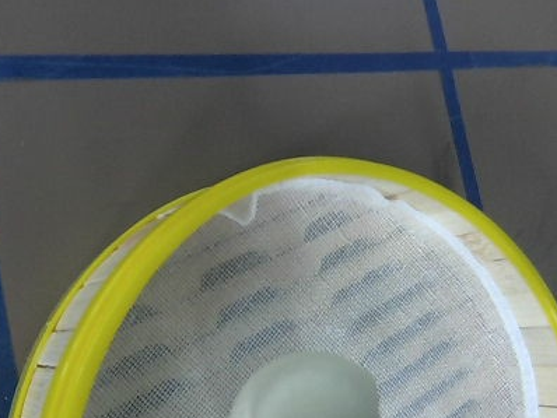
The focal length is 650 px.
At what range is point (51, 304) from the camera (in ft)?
0.746

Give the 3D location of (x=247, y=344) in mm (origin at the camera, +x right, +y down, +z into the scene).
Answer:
(-12, 52, 245)

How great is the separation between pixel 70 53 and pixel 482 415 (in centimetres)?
22.6

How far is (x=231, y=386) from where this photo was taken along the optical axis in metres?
0.239

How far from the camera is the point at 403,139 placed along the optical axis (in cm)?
32.9

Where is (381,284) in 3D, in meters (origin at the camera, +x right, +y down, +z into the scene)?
(0.043, 0.032, 0.271)

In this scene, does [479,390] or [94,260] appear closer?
[94,260]

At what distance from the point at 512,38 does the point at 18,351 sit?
0.317 m

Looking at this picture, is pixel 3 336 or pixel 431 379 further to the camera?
pixel 431 379

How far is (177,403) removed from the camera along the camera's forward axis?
0.229m

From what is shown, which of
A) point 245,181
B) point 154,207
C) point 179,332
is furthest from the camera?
point 154,207

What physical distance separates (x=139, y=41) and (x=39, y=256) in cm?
9.8

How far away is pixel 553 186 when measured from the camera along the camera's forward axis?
37.9 cm

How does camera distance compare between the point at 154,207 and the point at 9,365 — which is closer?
the point at 9,365

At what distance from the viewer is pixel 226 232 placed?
24.3cm

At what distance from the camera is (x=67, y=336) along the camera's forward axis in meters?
0.197

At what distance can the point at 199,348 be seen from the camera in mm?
236

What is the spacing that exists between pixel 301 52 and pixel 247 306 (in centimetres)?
12.8

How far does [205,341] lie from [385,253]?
8.5 cm

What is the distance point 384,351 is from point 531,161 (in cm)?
16.7

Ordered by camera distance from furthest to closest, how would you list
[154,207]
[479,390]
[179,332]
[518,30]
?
[518,30] > [479,390] > [154,207] > [179,332]

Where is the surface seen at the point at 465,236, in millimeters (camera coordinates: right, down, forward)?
(75, 11, 264)

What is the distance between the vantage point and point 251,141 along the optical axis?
0.932 feet
